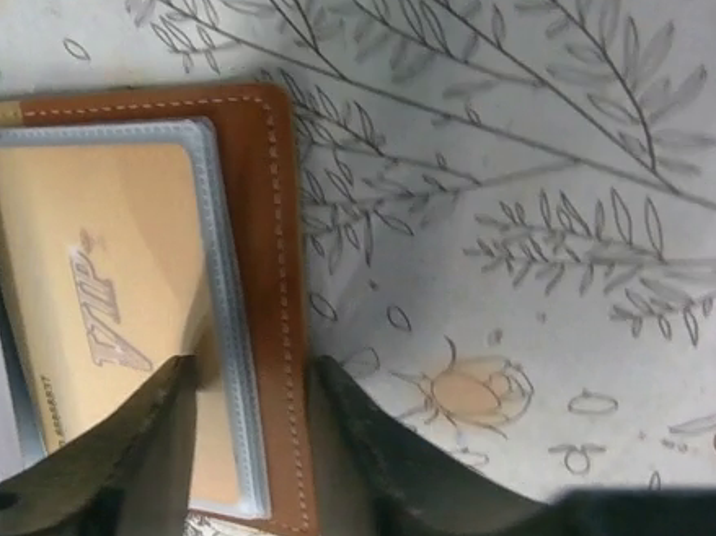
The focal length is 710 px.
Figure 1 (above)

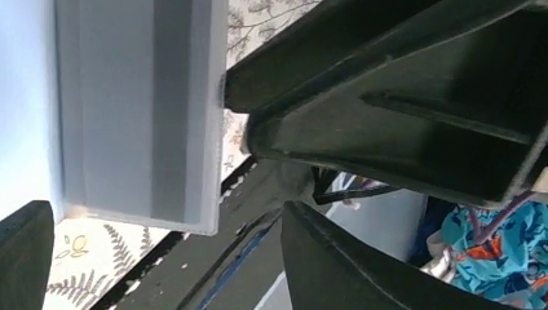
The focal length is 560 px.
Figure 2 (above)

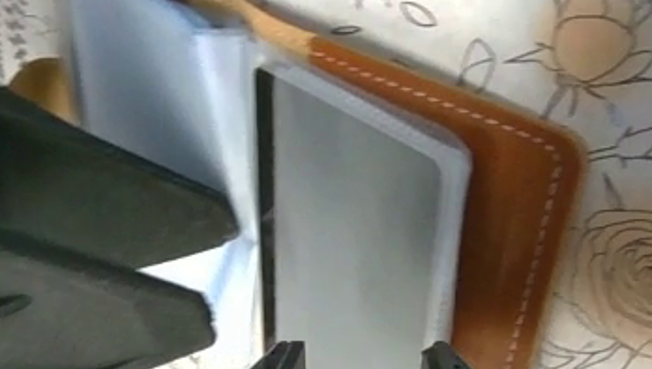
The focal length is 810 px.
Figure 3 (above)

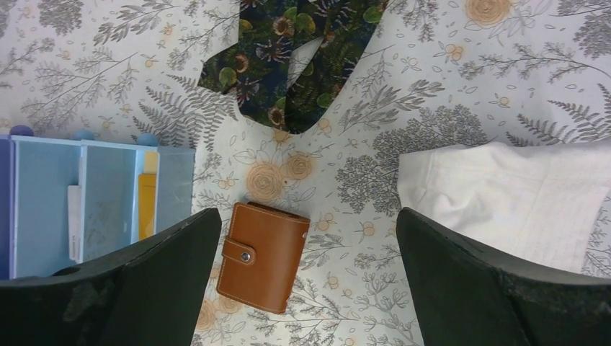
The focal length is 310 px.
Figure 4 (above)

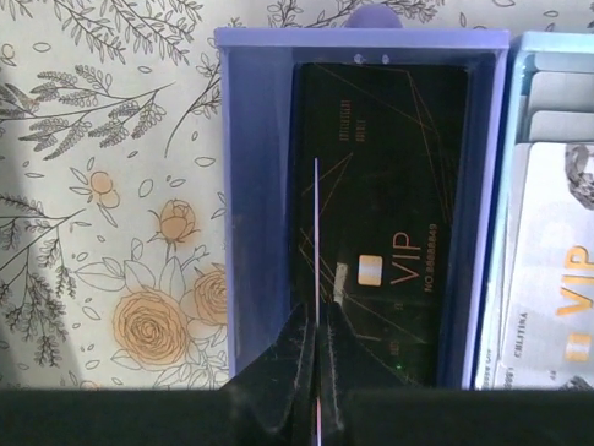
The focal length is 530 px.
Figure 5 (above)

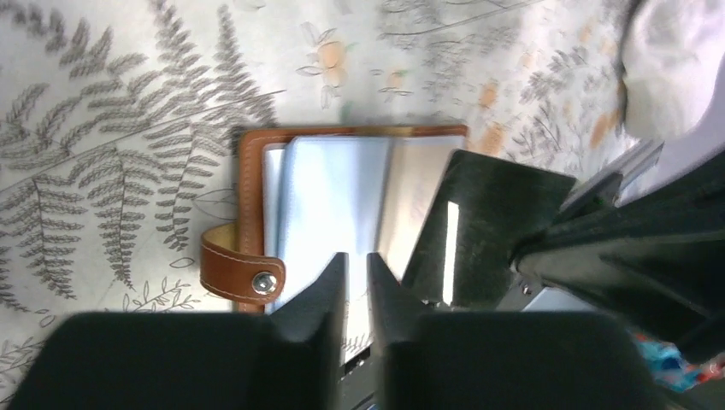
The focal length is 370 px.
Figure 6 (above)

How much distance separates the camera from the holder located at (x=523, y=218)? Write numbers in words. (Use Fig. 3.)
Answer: thirteen centimetres
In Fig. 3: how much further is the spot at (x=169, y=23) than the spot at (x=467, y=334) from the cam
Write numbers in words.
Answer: three centimetres
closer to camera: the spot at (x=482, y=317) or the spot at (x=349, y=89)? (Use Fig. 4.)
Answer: the spot at (x=482, y=317)
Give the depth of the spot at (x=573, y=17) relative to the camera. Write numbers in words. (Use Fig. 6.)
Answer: twenty-nine centimetres
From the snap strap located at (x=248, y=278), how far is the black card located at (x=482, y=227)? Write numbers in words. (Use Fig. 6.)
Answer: ten centimetres
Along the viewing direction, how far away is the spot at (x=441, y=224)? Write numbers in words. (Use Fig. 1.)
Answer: thirteen centimetres
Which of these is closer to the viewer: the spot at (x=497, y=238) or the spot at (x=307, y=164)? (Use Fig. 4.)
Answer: the spot at (x=497, y=238)
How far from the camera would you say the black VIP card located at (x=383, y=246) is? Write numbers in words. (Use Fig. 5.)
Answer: nineteen centimetres
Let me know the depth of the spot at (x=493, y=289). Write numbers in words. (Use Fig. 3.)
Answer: fourteen centimetres
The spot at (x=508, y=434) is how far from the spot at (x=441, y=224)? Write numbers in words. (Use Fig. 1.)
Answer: five centimetres
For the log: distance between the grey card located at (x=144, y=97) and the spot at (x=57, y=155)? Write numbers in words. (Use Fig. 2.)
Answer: four centimetres
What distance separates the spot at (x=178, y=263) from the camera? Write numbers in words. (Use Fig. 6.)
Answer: fifteen centimetres
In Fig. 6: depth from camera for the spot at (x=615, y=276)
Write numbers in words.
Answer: sixteen centimetres
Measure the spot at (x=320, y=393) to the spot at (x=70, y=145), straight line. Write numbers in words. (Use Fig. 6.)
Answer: eleven centimetres
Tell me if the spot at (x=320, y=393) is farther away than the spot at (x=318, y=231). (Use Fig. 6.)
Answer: no
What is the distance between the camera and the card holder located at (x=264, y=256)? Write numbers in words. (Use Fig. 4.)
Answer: thirty-two centimetres
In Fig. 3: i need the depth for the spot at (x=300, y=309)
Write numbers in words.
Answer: eighteen centimetres
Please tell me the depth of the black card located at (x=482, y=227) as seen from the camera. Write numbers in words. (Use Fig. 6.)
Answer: sixteen centimetres
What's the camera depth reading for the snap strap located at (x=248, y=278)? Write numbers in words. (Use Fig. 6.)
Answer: fourteen centimetres
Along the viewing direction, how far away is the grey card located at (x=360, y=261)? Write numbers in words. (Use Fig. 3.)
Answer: sixteen centimetres
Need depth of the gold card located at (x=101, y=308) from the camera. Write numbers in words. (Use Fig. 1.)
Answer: fifteen centimetres
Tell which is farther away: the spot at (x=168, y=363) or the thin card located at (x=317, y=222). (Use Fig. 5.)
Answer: the spot at (x=168, y=363)
